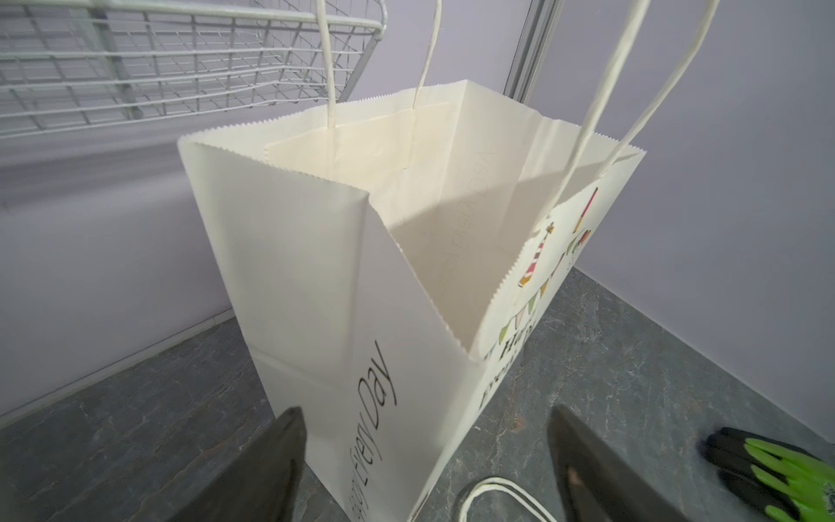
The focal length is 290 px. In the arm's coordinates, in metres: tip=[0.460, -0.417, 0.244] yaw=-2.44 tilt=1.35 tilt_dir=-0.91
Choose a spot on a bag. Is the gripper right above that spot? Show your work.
Bag: pixel (316, 294)
Going straight down, the gripper lands at: (421, 423)
Gap right in the image: about -0.045 m
Gap up in the image: about 0.044 m
Image right, in the arm's axes = (cos(yaw), sin(yaw)) = (cos(-2.44), sin(-2.44)) = (-0.764, -0.645)
Image up, in the arm's axes = (-sin(yaw), cos(yaw)) = (0.645, -0.764)
Move = gap right * image right + gap up * image up = -0.045 * (-0.764, -0.645) + 0.044 * (0.645, -0.764) = (0.063, -0.005) m
Target = tip + move = (0.460, -0.417) + (0.063, -0.005) = (0.523, -0.422) m
Length of the move = sqrt(0.063^2 + (-0.005)^2) = 0.063 m
Lined up (within 0.02 m)? 0.063 >= 0.02, so no
